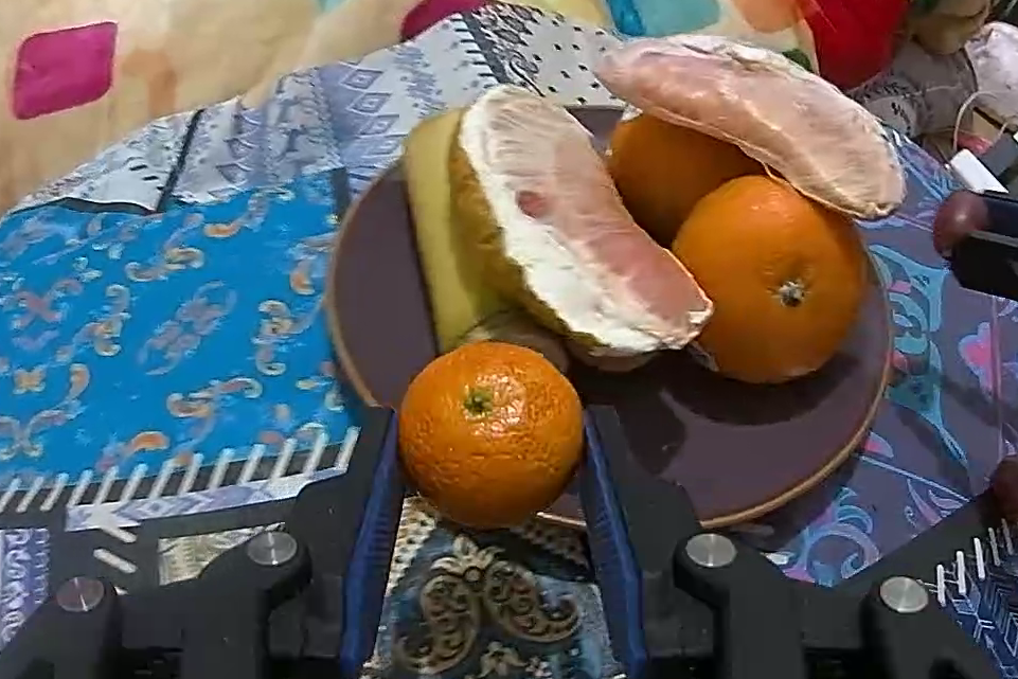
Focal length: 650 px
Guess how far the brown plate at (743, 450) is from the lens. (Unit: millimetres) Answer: 173 mm
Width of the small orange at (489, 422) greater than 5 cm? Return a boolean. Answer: false
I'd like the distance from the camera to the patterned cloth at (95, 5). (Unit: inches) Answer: 17.0 in
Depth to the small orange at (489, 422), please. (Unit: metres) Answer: 0.103 m
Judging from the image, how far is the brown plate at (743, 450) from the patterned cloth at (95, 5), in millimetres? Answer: 545 mm
